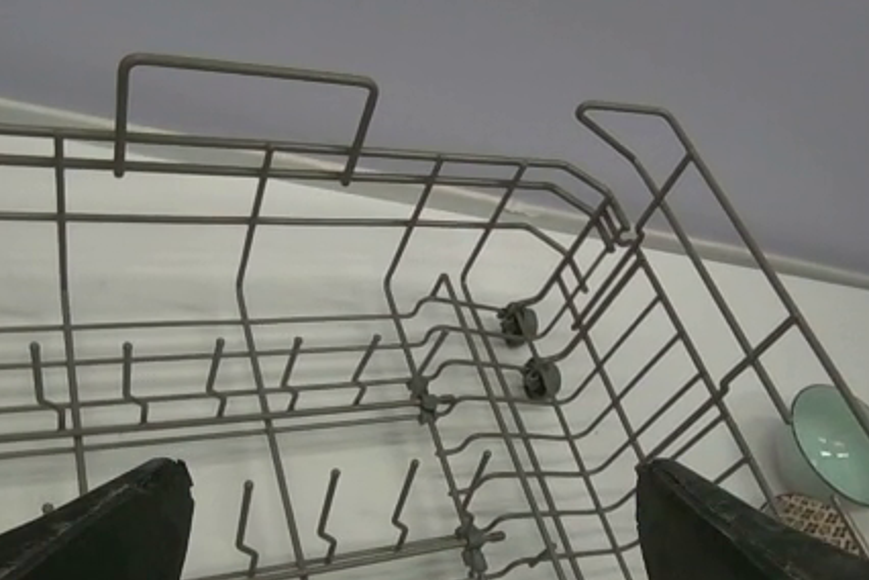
How far is the rack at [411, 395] from the end effector fingertips in cm? Roughly is fine. Answer in JSON. Answer: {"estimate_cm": 40}
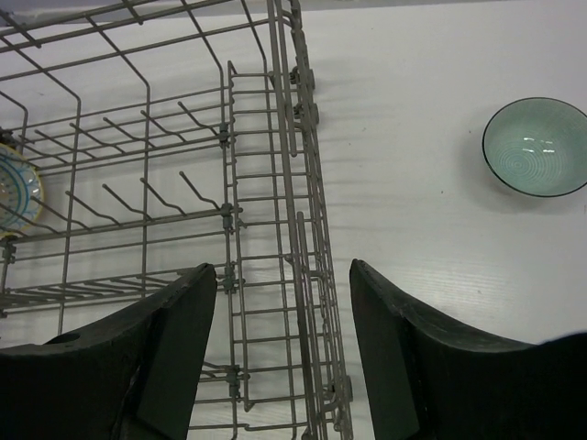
How far is the teal bowl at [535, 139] from the end effector fingertips in cm? Roughly is fine. Answer in JSON. Answer: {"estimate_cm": 39}
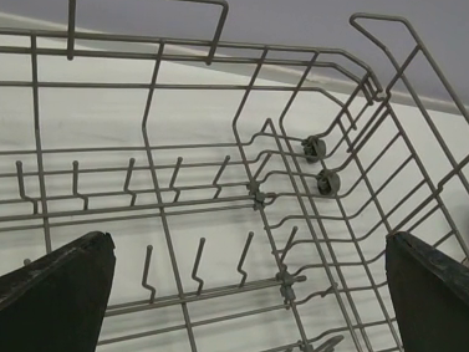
How far is the rack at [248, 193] from the end effector fingertips in cm? Roughly is fine. Answer in JSON. Answer: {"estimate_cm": 41}
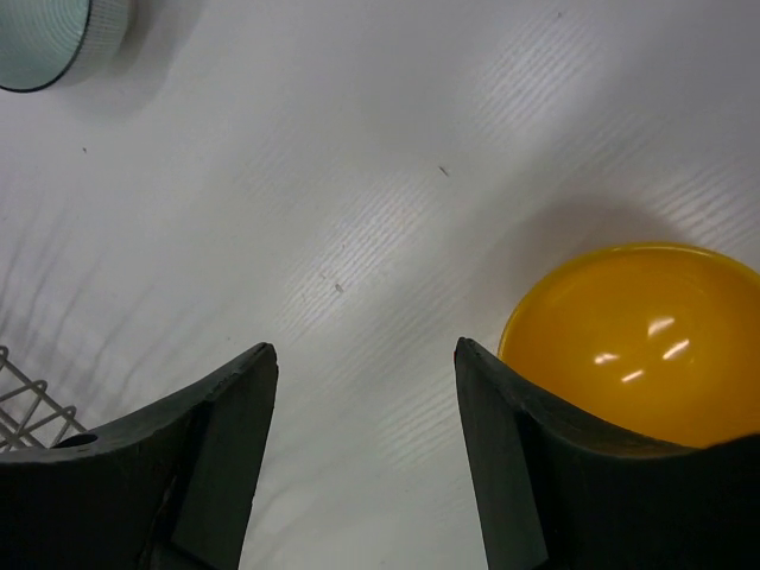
How far is the plain orange-yellow bowl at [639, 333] from the end effector fingertips in cm? Roughly is fine. Answer in JSON. Answer: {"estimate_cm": 14}
